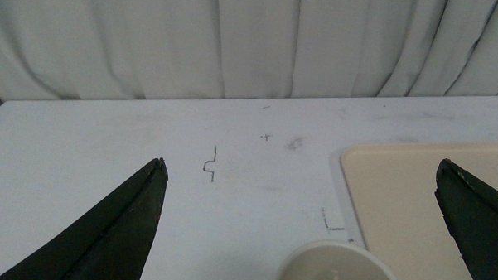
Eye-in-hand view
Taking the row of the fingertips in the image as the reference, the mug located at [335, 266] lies below it.
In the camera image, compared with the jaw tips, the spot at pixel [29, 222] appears lower.
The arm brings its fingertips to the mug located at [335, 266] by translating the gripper 1.9 inches right, 7.4 inches down and 3.3 inches forward.
